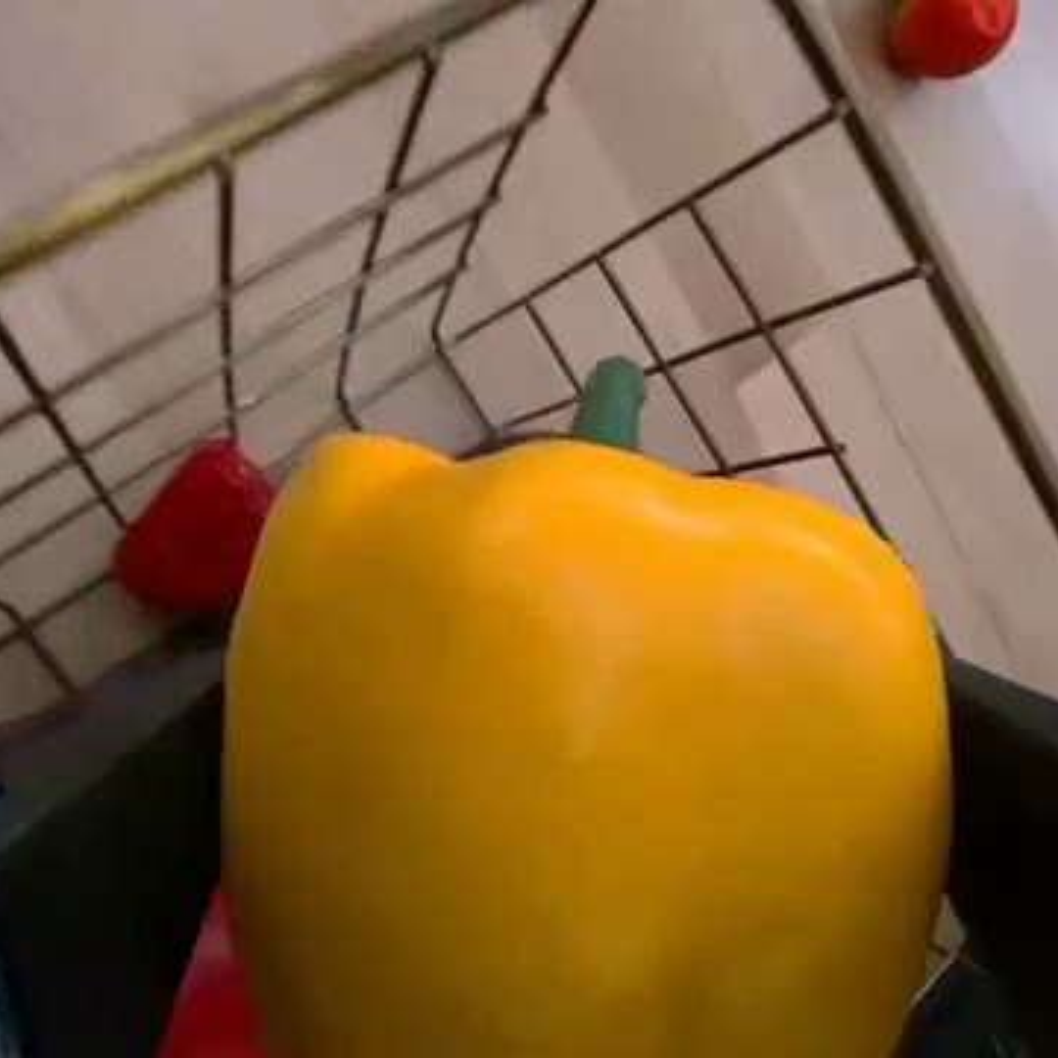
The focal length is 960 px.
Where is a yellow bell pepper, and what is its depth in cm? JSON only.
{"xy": [583, 750], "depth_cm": 7.1}
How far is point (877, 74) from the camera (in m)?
0.297
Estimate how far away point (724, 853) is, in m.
0.074
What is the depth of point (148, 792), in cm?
7.8
